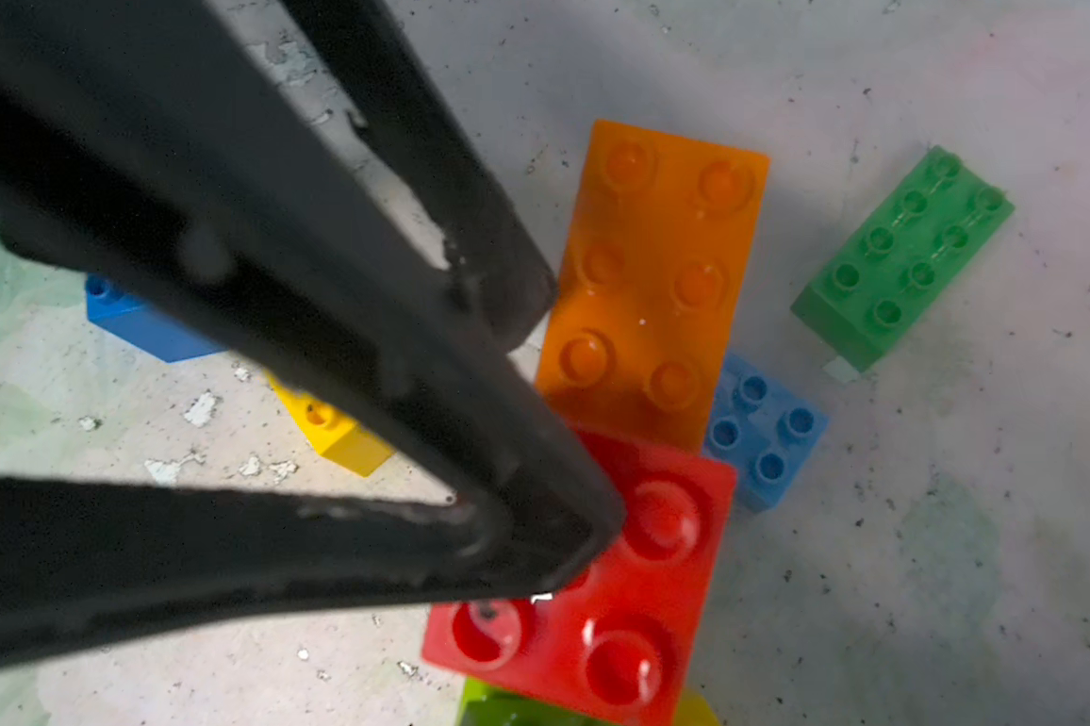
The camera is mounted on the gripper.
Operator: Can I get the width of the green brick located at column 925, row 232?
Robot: 31 mm.
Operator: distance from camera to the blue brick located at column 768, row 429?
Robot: 198 mm.
